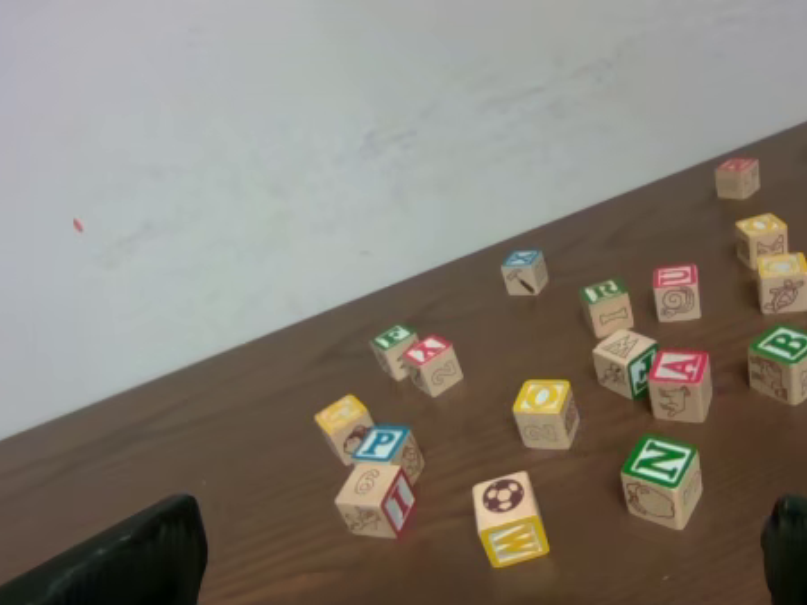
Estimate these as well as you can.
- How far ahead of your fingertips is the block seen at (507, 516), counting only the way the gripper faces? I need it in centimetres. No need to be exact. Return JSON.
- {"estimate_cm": 14}
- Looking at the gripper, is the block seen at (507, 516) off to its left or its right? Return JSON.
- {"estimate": "right"}
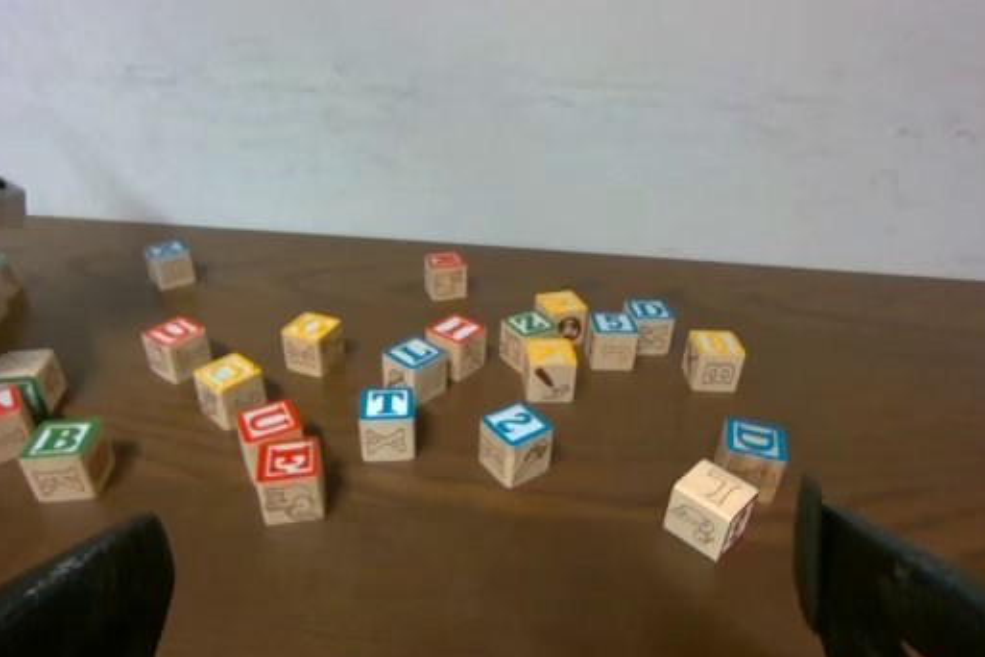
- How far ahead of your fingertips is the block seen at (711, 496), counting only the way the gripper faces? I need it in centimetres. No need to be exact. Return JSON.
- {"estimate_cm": 17}
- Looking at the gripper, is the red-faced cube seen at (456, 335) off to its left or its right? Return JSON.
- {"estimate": "left"}
